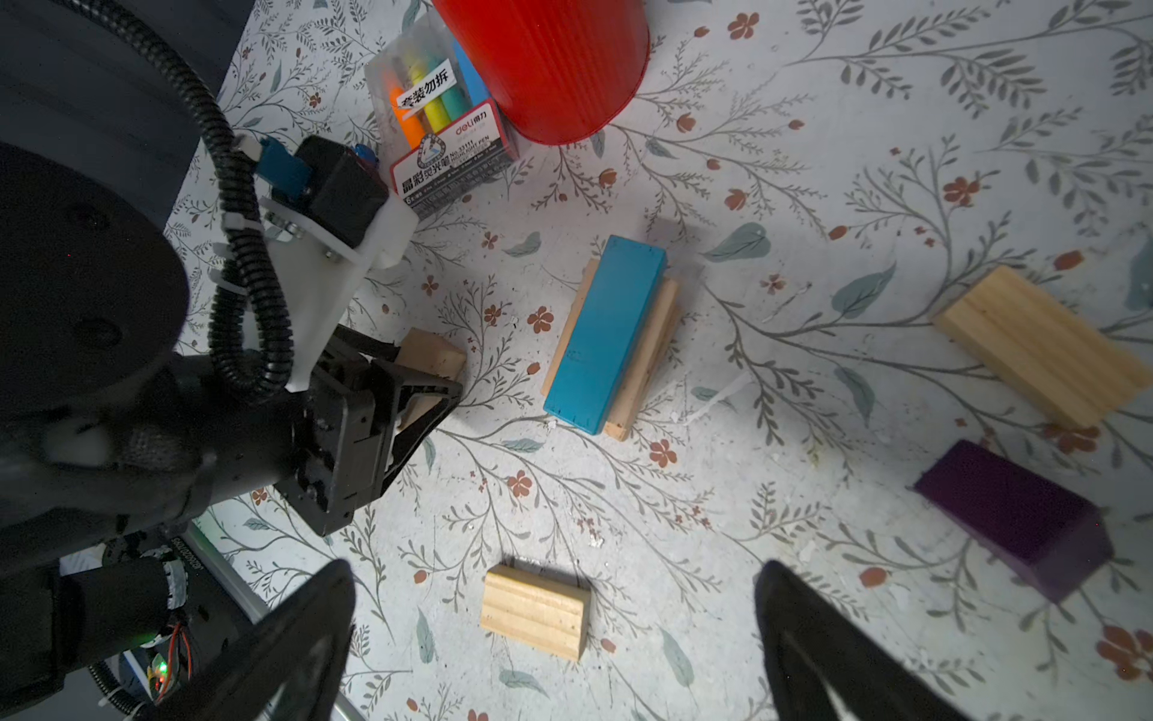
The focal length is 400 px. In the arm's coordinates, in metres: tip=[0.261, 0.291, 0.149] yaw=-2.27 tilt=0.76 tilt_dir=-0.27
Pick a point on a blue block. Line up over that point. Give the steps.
Blue block: at (622, 291)
Where the gripper would land: (645, 502)
Error right in the picture ≈ 0.001 m
Error up in the picture ≈ 0.097 m
Picture right, in the arm's axes = (cos(yaw), sin(yaw)) = (cos(-2.27), sin(-2.27)) = (-0.644, -0.765)
Picture up, in the arm's axes = (-sin(yaw), cos(yaw)) = (0.765, -0.644)
Move = error right × picture right + error up × picture up = 0.001 × (-0.644, -0.765) + 0.097 × (0.765, -0.644) = (0.074, -0.063) m
New position = tip + move = (0.261, 0.291) + (0.074, -0.063) = (0.335, 0.228) m
Length of the move = √(0.074² + (-0.063)²) = 0.097 m
Lined up before moving (within 0.02 m)? 0.097 ≥ 0.02, so no
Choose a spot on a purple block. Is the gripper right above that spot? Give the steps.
Purple block: at (998, 509)
Where the gripper would land: (645, 502)
Error right in the picture ≈ 0.137 m
Error up in the picture ≈ 0.006 m
Picture right, in the arm's axes = (cos(yaw), sin(yaw)) = (cos(-2.27), sin(-2.27)) = (-0.644, -0.765)
Picture up, in the arm's axes = (-sin(yaw), cos(yaw)) = (0.765, -0.644)
Move = error right × picture right + error up × picture up = 0.137 × (-0.644, -0.765) + 0.006 × (0.765, -0.644) = (-0.084, -0.109) m
New position = tip + move = (0.261, 0.291) + (-0.084, -0.109) = (0.177, 0.182) m
Length of the move = √((-0.084)² + (-0.109)²) = 0.138 m
Lined up (within 0.02 m)? 0.138 ≥ 0.02, so no
